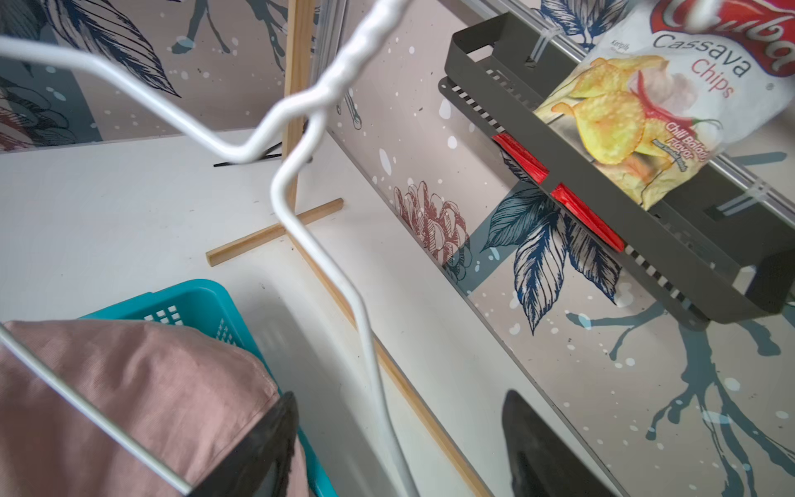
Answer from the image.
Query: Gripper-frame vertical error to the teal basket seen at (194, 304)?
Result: 0.121 metres down
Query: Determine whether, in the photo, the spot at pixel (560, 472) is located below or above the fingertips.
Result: Below
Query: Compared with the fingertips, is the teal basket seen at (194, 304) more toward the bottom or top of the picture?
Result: Top
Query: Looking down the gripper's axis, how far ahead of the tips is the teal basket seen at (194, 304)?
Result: 0.205 metres
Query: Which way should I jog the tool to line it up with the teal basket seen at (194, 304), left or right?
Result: Left
